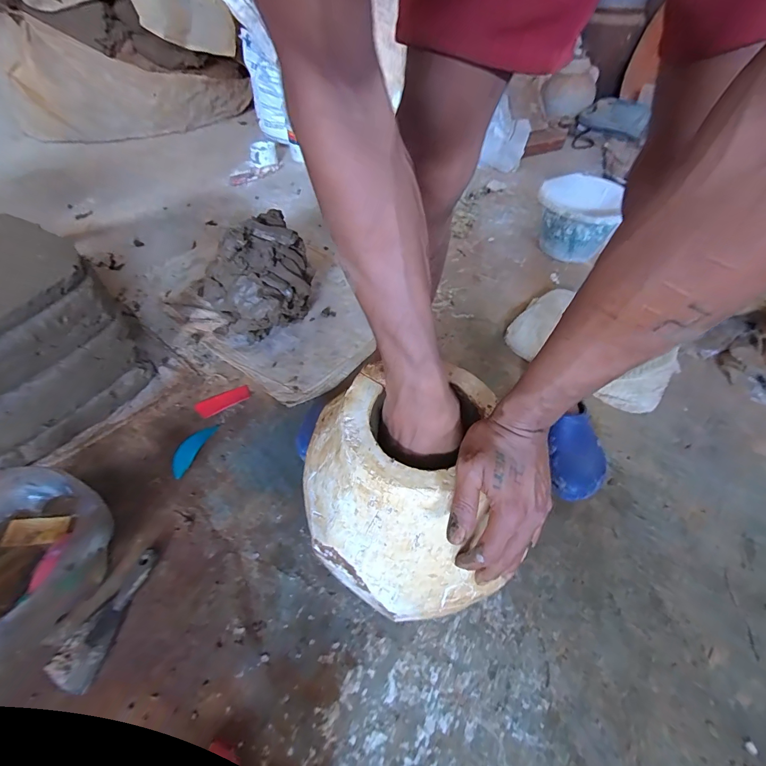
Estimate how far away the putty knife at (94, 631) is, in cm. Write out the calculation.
Edge pixels: (157, 553), (57, 688)
Physical span across the line of sight ≈ 25.1 cm
Span in the image = √((157 - 57)² + (688 - 553)²) = 168 px
Focal length ≈ 390 px
Distance = focal length × physical span / span in the image = 390 × 25.1 / 168 = 58.3 cm
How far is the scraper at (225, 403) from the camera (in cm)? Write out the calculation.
Edge pixels: (195, 412), (250, 390)
Physical span across the line of sight ≈ 12.7 cm
Span in the image = √((250 - 195)² + (412 - 390)²) = 59 px
Distance = focal length × physical span / span in the image = 390 × 12.7 / 59 = 83.9 cm
